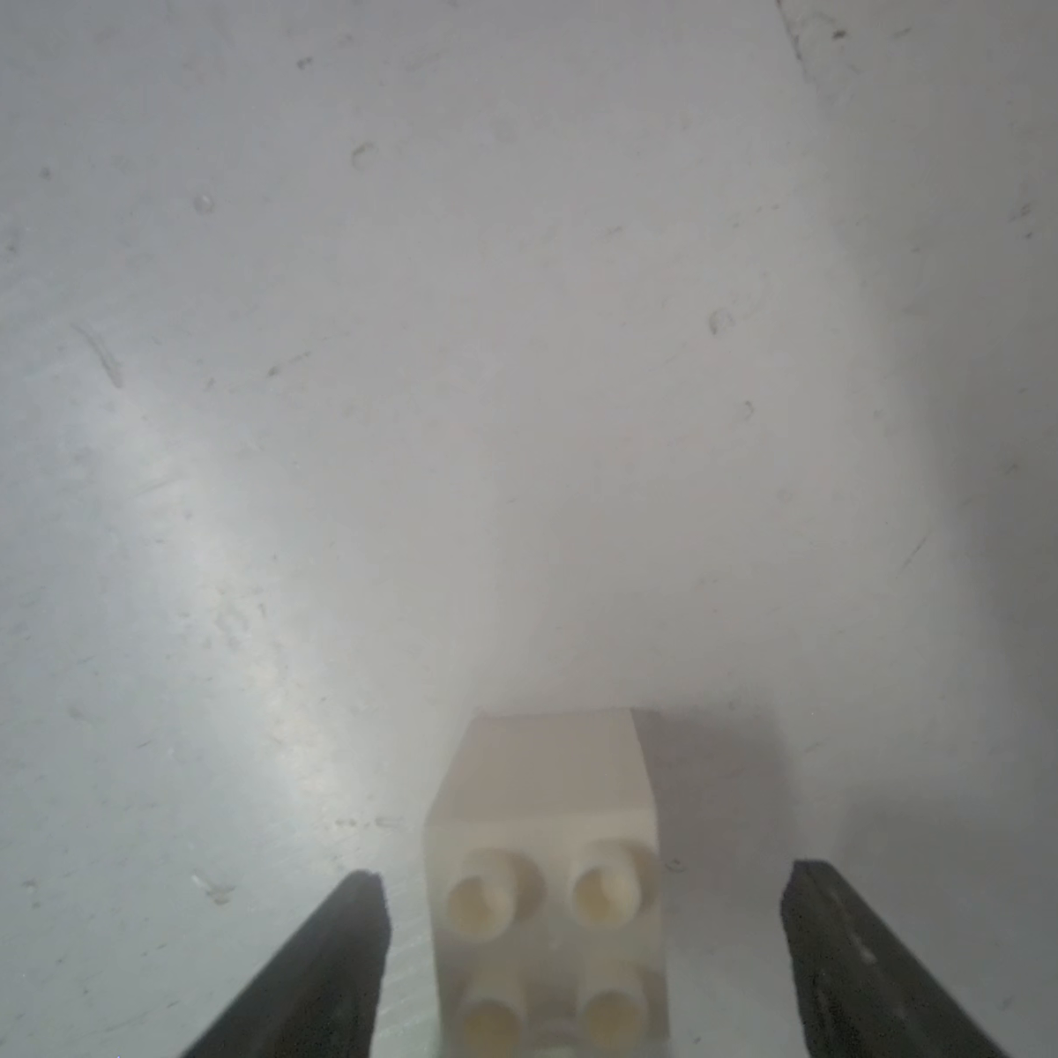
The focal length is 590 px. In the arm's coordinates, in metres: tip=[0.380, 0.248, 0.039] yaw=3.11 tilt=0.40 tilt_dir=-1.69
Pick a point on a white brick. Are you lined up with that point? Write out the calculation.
White brick: at (547, 896)
Where the gripper would land: (552, 883)
Error right in the image ≈ -0.002 m
Error up in the image ≈ 0.008 m (as if seen from straight overhead; perspective puts the point's pixel below the landing spot)
Image right, in the arm's axes = (cos(yaw), sin(yaw)) = (cos(3.11), sin(3.11)) = (-1.000, 0.032)
Image up, in the arm's axes = (-sin(yaw), cos(yaw)) = (-0.032, -1.000)
Move = error right * image right + error up * image up = -0.002 * (-1.000, 0.032) + 0.008 * (-0.032, -1.000) = (0.002, -0.008) m
Goal = tip + move = (0.380, 0.248) + (0.002, -0.008) = (0.382, 0.240) m
Distance to move = sqrt(0.002^2 + (-0.008)^2) = 0.008 m
Lined up (within 0.02 m)? 0.008 < 0.02, so yes
